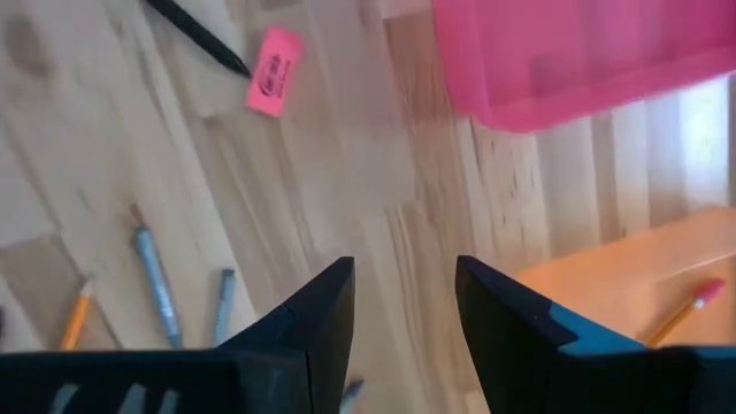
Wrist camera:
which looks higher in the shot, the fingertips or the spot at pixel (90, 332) the fingertips
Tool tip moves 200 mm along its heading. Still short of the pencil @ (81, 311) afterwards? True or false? false
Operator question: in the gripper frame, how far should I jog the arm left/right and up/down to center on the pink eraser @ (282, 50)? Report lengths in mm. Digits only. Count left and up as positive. (+66, +66)
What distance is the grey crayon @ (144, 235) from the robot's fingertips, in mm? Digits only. 197
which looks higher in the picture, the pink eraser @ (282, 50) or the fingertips the pink eraser @ (282, 50)
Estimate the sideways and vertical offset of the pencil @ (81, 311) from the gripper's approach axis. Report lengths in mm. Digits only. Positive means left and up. (+197, -87)
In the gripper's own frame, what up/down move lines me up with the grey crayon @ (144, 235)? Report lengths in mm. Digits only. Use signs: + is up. -41
